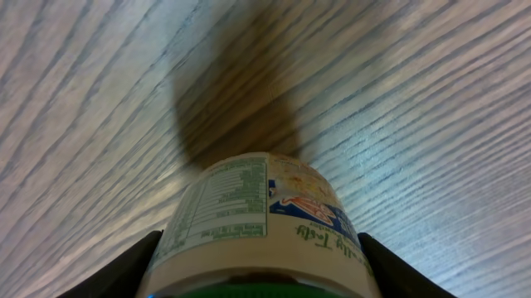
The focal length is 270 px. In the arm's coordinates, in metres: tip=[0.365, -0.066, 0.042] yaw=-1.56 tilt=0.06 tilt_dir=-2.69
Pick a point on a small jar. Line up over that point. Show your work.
Small jar: pixel (250, 206)
Spot straight below the gripper: (261, 172)
Error right in the image ≈ -0.004 m
Error up in the image ≈ 0.027 m, ignoring height (the point only appears below the landing spot because of the viewpoint)
Image right, in the arm's axes = (cos(yaw), sin(yaw)) = (cos(-1.56), sin(-1.56)) = (0.011, -1.000)
Image up, in the arm's axes = (-sin(yaw), cos(yaw)) = (1.000, 0.011)
Move = error right × image right + error up × image up = -0.004 × (0.011, -1.000) + 0.027 × (1.000, 0.011) = (0.027, 0.004) m
New position = tip + move = (0.365, -0.066) + (0.027, 0.004) = (0.392, -0.062) m
Length of the move = √(0.027² + 0.004²) = 0.027 m
Lined up before the move (within 0.02 m)? 0.027 ≥ 0.02, so no
